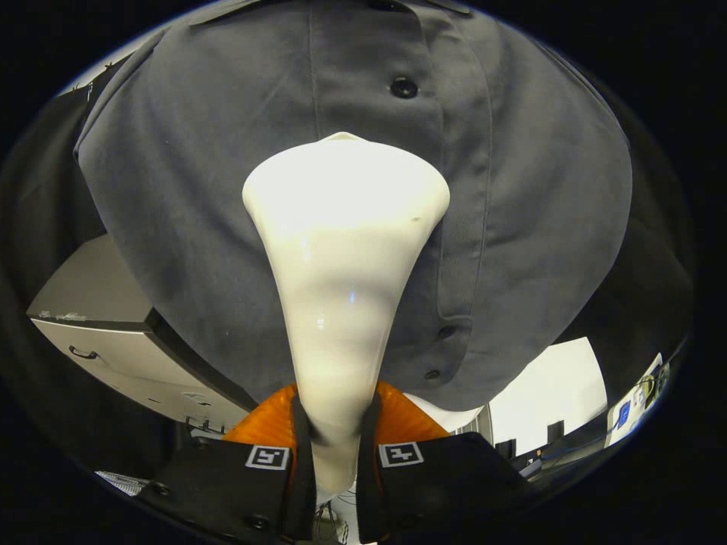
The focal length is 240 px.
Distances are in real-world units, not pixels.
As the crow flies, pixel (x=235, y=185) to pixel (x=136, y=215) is 0.092 m.
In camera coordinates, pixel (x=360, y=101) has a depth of 0.107 m.
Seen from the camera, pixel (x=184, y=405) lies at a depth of 0.351 m.
